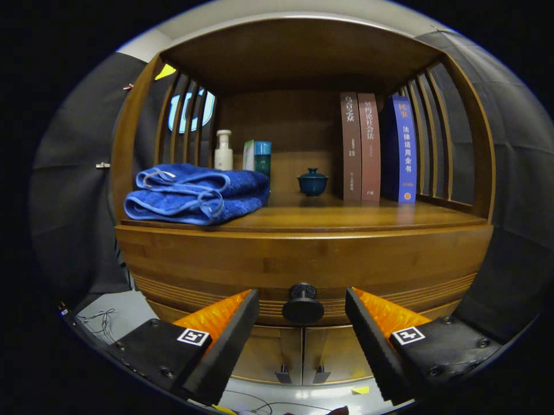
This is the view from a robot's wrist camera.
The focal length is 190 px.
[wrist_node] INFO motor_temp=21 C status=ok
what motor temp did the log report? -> 21 C
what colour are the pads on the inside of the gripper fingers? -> They're orange.
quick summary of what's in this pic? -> A fisheye view of a wooden shelf unit holding folded towels, a bottle, a lidded cup and some books, with a two-finger gripper in front of it.
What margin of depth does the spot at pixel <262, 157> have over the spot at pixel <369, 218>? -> 0.197 m.
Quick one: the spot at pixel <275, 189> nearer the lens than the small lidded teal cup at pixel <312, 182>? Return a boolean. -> False
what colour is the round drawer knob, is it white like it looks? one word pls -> Black
